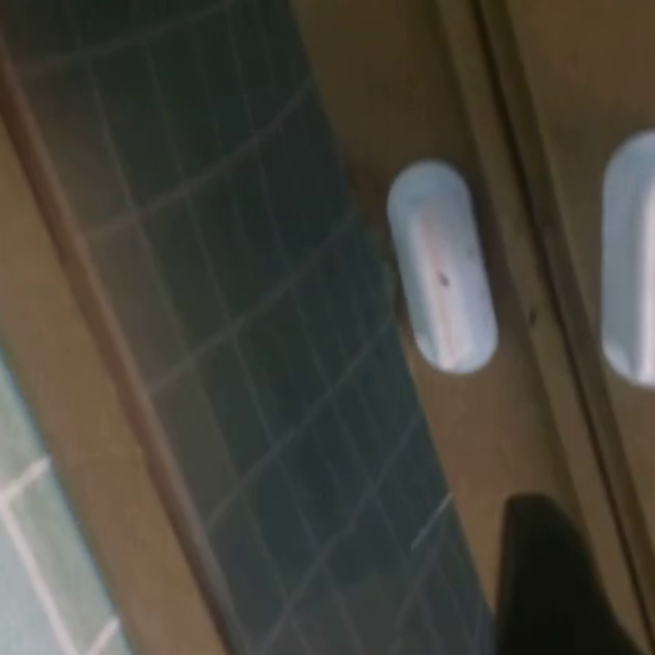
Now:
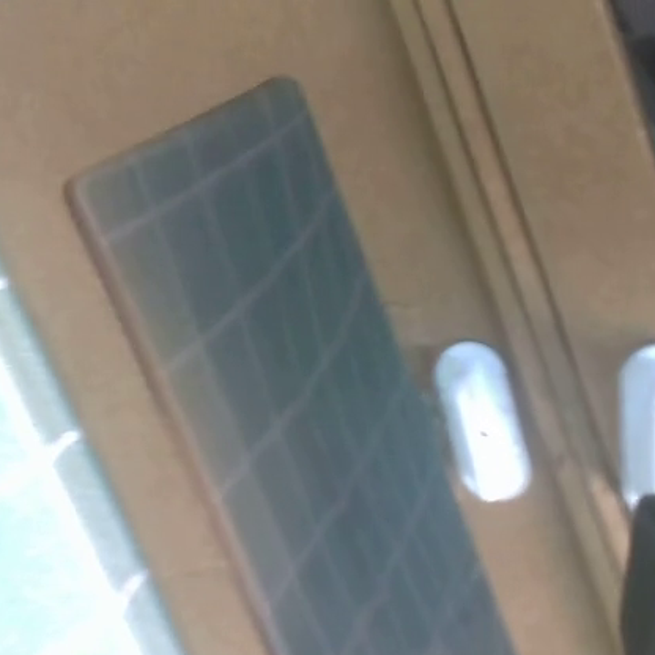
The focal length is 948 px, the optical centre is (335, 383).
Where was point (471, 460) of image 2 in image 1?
[427, 316]
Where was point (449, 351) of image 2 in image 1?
[405, 173]
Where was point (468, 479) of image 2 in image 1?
[422, 342]
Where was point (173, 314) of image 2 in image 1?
[71, 129]
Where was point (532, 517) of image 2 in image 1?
[498, 396]
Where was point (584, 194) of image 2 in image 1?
out of view
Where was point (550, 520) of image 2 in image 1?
[519, 398]
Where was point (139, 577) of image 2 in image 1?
[38, 467]
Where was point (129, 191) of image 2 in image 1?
out of view
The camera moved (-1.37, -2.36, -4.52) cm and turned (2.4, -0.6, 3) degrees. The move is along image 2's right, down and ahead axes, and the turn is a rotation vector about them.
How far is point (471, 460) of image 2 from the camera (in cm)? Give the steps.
In image 1: (427, 316)
Lens distortion: small
With the camera's turn undone = (427, 316) rotated by (-2.4, 0.6, -3) degrees = (434, 351)
Disparity in y = 351 - 460 = -109 px
Pixels from centre = 351 - 383 = -32 px
Depth = (focal length · move down - pixels from centre · move ahead) / disparity = (948 · (-2.36) - (-32) · (-4.52)) / (-109) = (-2237.28 - 144.64) / (-109) = -2381.92 / (-109) = 21.9 cm
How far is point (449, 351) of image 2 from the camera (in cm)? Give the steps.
In image 1: (405, 173)
Lens distortion: small
With the camera's turn undone = (405, 173) rotated by (-2.4, 0.6, -3) degrees = (404, 211)
Disparity in y = 211 - 351 = -140 px
Pixels from centre = 211 - 383 = -172 px
Depth = (focal length · move down - pixels from centre · move ahead) / disparity = (948 · (-2.36) - (-172) · (-4.52)) / (-140) = (-2237.28 - 777.44) / (-140) = -3014.72 / (-140) = 21.5 cm
